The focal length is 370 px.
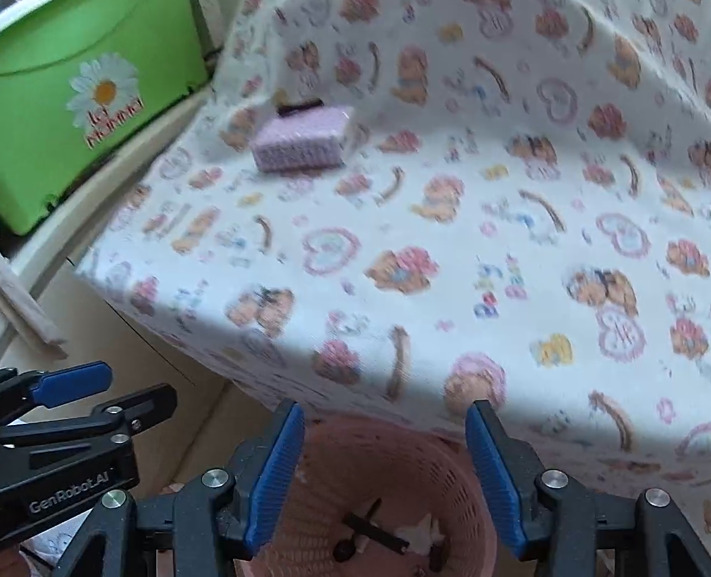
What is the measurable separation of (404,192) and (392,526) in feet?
1.497

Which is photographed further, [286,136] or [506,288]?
[286,136]

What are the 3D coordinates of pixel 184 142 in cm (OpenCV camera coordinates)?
(-16.8, -14.3, 30.9)

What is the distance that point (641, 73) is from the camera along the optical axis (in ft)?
0.546

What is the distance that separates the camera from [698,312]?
12.1 centimetres

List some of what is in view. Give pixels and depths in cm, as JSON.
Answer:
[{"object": "pale scrap", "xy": [421, 534], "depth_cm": 41.8}]

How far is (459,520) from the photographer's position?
0.344 metres

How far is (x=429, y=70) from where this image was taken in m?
0.238

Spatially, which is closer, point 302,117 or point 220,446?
point 302,117

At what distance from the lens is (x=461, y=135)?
24.9cm

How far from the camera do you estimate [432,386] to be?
136mm

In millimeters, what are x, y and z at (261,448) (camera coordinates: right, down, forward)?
(-25, 41, 87)

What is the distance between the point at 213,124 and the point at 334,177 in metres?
0.154

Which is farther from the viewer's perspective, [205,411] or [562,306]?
[205,411]

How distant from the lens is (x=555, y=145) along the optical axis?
22.6 centimetres

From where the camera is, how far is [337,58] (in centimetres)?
26.4

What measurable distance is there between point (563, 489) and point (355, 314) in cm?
11.7

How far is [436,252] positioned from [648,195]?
15.5 centimetres
